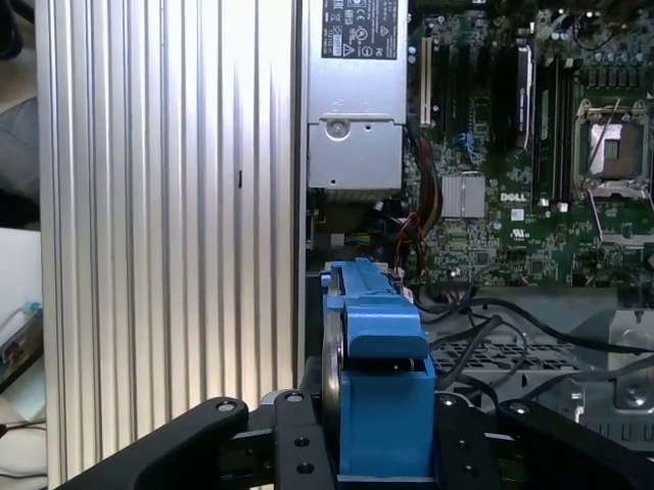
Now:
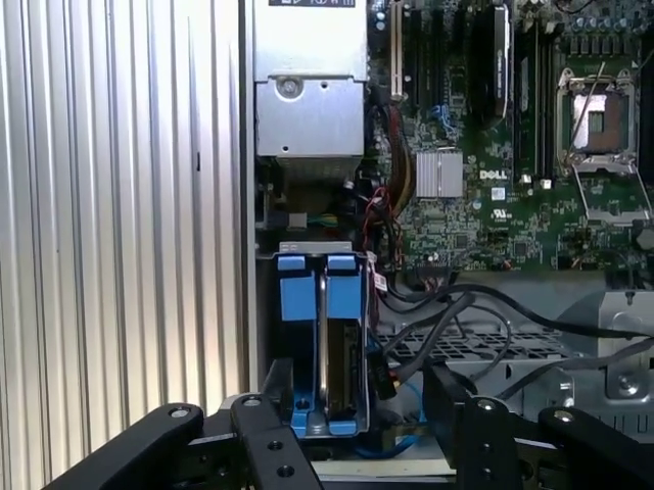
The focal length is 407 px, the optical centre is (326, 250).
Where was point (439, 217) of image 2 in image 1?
[462, 236]
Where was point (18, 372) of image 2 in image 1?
[75, 367]
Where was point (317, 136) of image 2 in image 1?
[361, 171]
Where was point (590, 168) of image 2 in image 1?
[604, 193]
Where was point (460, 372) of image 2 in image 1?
[480, 379]
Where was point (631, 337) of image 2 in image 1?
[639, 352]
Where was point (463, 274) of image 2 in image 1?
[483, 288]
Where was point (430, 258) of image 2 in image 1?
[453, 273]
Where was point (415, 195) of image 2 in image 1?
[440, 215]
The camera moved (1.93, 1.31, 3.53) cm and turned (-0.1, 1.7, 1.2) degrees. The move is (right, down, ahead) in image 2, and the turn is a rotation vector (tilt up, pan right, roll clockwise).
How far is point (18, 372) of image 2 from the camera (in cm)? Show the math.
Match in image 1: (75, 367)
Lens distortion: small
Corrected for the turn = (75, 367) rotated by (0.1, -1.7, -1.2) degrees = (61, 374)
Shift in x = 61 − 18 = 43 px
Pixels from centre = 61 − 326 = -265 px
Depth = (focal length × move right − pixels from centre × move ahead) ÷ shift = (407 × 1.93 − (-265) × 3.53) ÷ 43 = (785.51 − (-935.45)) ÷ 43 = 1720.96 ÷ 43 = 40.0 cm
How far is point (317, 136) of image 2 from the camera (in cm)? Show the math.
Match in image 1: (361, 171)
Lens distortion: small
Corrected for the turn = (361, 171) rotated by (0.1, -1.7, -1.2) degrees = (347, 170)
Shift in y = 170 − 136 = 34 px
Pixels from centre = 170 − 250 = -80 px
Depth = (focal length × move down − pixels from centre × move ahead) ÷ shift = (407 × 1.31 − (-80) × 3.53) ÷ 34 = (533.17 − (-282.4)) ÷ 34 = 815.57 ÷ 34 = 24.0 cm
